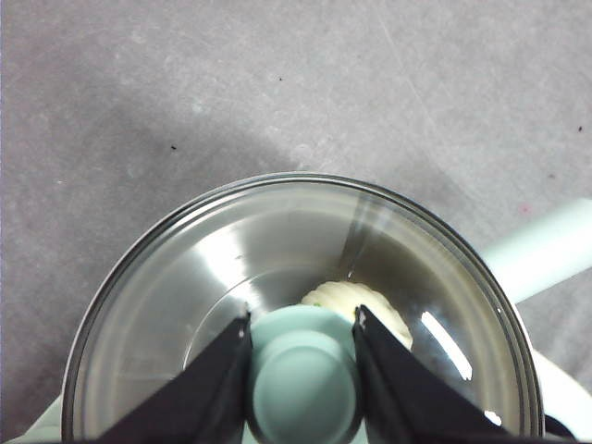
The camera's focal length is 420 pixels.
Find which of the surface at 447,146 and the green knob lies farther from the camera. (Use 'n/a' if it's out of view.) Measured from the camera, the farther of the surface at 447,146 and the green knob is the surface at 447,146.
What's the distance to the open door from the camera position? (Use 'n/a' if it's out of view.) n/a
